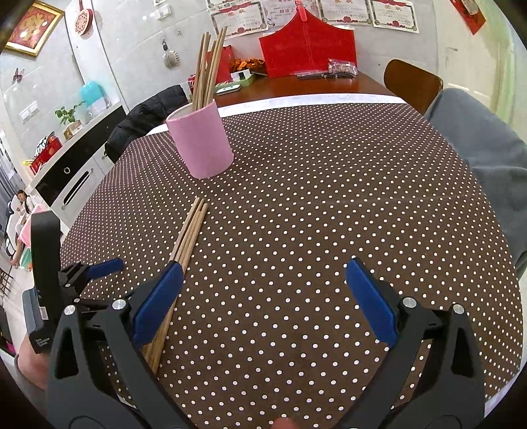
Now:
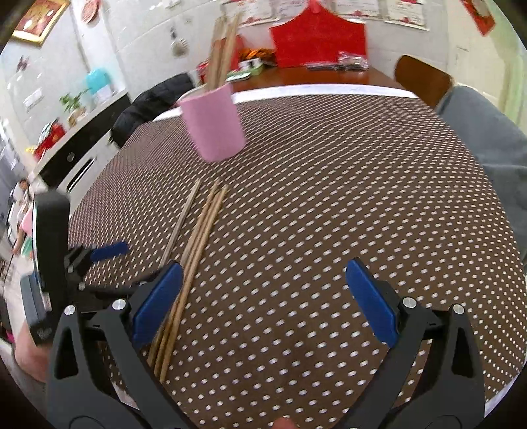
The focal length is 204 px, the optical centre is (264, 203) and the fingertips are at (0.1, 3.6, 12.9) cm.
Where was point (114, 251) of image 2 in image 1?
[110, 268]
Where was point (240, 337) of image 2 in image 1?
[236, 341]
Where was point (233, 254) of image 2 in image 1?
[221, 270]
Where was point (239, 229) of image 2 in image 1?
[226, 246]
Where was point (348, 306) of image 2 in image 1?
[339, 310]
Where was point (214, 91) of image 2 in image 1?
[201, 109]
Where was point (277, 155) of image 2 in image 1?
[265, 170]
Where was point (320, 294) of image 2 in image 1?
[312, 299]
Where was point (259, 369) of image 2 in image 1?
[256, 370]
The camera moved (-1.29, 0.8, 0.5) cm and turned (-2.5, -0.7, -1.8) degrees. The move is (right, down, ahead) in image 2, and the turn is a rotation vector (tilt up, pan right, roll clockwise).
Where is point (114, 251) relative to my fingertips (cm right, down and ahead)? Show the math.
Same point in image 1: (110, 268)
Lens distortion: too large to triangulate
Depth: about 19.1 cm
Right of the camera: about -18.1 cm
Down from the camera: about 5.9 cm
Offset = (right, down, depth) - fingertips = (-18.1, 5.9, 19.1) - (0.1, 3.6, 12.9) = (-18.2, 2.3, 6.2) cm
If I closed now, would that point be between the fingertips? no
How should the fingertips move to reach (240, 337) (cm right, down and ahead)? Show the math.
Same point in image 1: (236, 341)
Lens distortion: too large to triangulate
Depth: about 13.6 cm
Right of the camera: about -1.9 cm
Down from the camera: about 10.7 cm
Offset = (right, down, depth) - fingertips = (-1.9, 10.7, 13.6) - (0.1, 3.6, 12.9) = (-2.0, 7.1, 0.7) cm
If I closed now, would that point be between the fingertips? no
